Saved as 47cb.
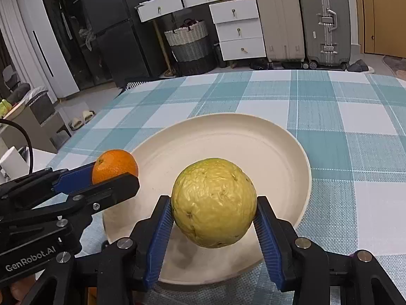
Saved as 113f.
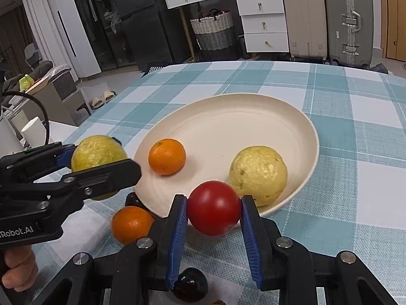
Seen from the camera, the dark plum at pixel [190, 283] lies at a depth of 130 mm.
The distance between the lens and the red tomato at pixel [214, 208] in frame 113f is 111 mm.
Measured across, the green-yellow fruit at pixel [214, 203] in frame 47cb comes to 46 mm.
